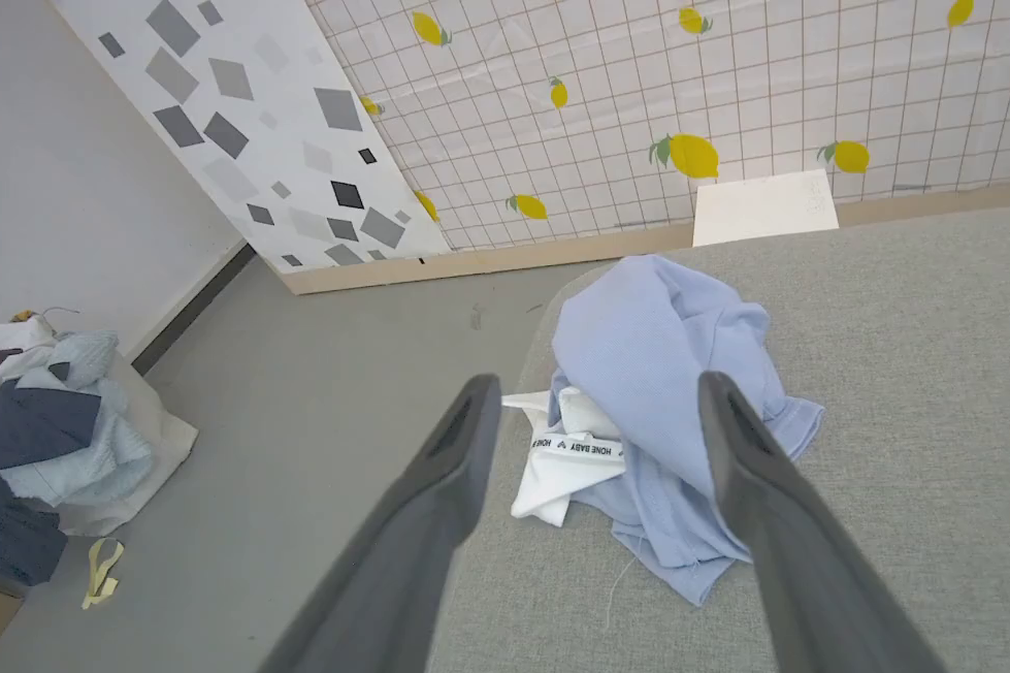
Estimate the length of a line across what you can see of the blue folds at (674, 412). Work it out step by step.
Actual span ≈ 16.1 cm
Endpoints: (588, 504), (768, 314)
Span in the image = √((768 - 588)² + (504 - 314)²) = 262 px
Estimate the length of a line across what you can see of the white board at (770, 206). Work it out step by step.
Actual span ≈ 21.6 cm
Endpoints: (695, 217), (831, 198)
Span in the image = √((831 - 695)² + (217 - 198)²) = 137 px
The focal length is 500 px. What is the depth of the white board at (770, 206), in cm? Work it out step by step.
Depth = focal length · actual span / span in the image = 500 · 21.6 / 137 = 78.8 cm
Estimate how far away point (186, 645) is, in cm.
76.2
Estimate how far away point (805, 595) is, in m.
0.06
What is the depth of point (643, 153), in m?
0.90
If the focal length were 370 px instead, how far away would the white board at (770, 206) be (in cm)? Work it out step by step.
Depth = focal length · actual span / span in the image = 370 · 21.6 / 137 = 58.3 cm
